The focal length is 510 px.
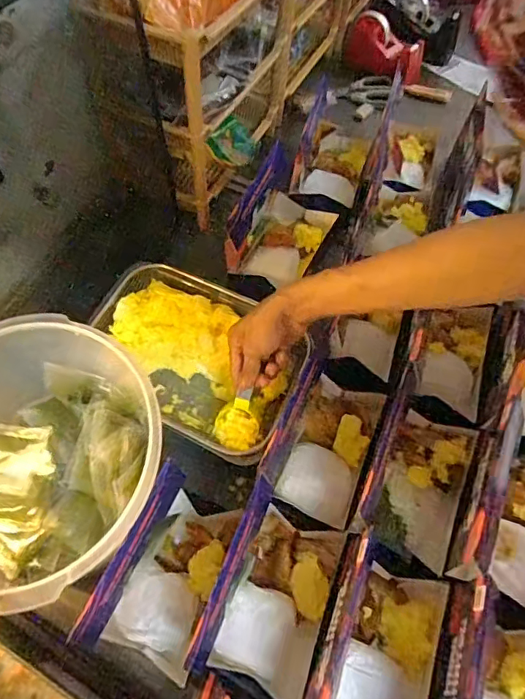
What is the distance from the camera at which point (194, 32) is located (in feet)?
1.842

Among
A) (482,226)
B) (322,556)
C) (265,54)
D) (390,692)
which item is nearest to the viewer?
(482,226)

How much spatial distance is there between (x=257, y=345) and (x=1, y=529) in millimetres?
326

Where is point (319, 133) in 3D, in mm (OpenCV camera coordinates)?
(97, -372, 851)

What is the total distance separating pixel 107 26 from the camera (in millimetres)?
576

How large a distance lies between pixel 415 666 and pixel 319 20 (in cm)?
116.5

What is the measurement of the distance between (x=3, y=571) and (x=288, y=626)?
0.300 metres

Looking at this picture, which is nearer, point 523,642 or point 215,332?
point 523,642

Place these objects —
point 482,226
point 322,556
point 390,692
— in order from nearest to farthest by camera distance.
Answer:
point 482,226
point 390,692
point 322,556

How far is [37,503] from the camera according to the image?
53.2cm

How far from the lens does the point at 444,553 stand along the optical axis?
610 millimetres

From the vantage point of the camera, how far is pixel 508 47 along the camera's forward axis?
25.11 inches

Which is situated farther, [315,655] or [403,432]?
[403,432]

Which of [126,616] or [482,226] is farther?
[126,616]

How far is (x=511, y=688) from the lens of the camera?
0.571 metres

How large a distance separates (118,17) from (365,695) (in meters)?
0.777

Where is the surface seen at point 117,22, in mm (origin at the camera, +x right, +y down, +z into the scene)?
(-175, -395, 567)

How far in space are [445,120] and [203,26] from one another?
0.603 metres

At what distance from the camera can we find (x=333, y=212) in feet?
2.632

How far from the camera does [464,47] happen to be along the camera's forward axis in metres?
1.060

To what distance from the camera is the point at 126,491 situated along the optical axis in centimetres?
53.5

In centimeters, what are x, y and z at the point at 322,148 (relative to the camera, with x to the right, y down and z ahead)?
(10.4, -35.3, 87.1)

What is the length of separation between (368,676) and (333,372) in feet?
1.059
